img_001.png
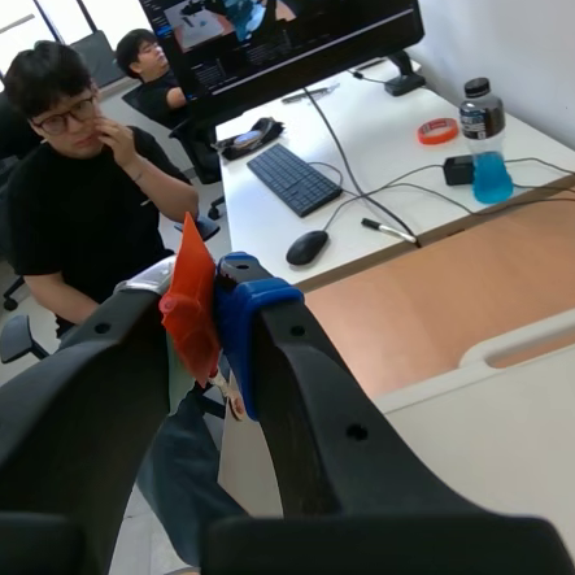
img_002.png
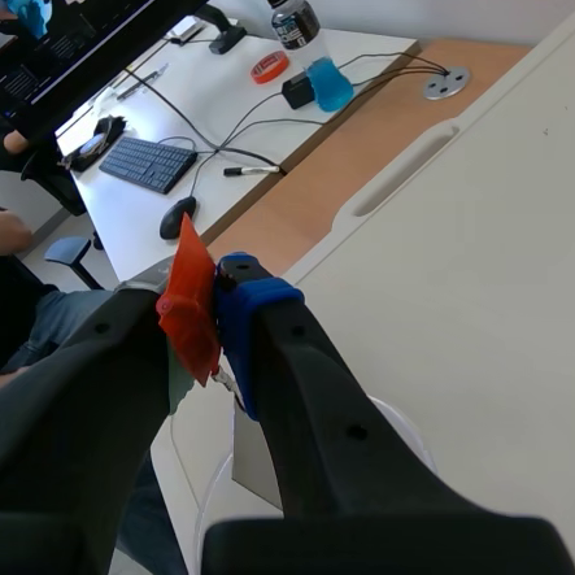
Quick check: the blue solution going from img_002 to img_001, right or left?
right
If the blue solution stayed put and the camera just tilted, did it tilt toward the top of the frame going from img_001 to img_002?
no
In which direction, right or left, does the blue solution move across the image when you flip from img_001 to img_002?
left
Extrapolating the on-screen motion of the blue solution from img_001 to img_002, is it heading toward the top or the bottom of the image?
the top
